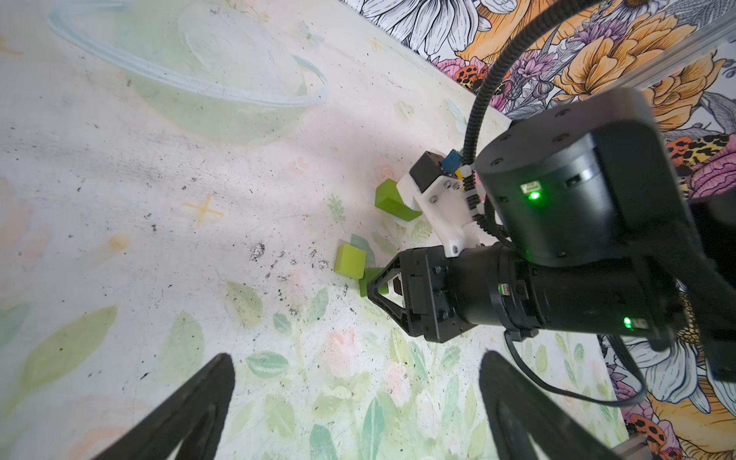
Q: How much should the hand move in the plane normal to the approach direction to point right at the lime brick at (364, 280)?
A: It's 9 millimeters right and 101 millimeters down.
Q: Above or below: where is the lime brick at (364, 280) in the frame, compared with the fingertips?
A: The lime brick at (364, 280) appears above the fingertips in the frame.
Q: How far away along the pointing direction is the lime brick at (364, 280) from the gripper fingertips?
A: That'd be 175 millimeters.
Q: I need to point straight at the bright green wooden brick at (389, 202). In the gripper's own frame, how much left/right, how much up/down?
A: It's 44 millimeters right and 43 millimeters down.
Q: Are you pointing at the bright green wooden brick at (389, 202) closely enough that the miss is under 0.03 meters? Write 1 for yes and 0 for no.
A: 0
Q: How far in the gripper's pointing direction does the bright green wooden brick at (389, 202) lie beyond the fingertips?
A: 252 millimeters or so.
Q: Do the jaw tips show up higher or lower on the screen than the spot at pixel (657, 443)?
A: The jaw tips are higher in the photo.
